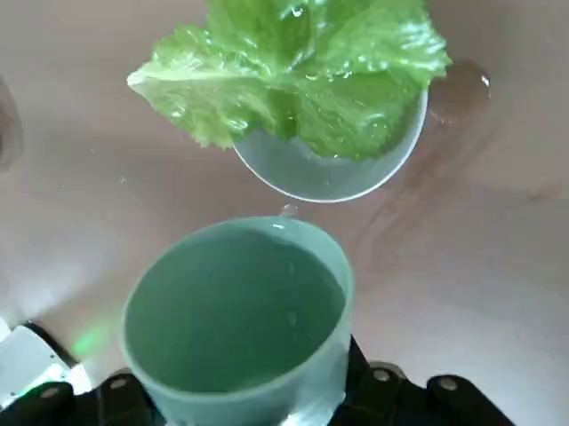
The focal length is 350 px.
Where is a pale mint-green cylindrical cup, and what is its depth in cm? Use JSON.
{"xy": [237, 319], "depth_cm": 15.1}
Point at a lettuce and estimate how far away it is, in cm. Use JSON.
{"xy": [329, 73], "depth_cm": 16.7}
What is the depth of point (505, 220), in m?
0.215
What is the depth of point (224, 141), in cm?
21.5
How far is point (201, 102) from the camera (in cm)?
20.6
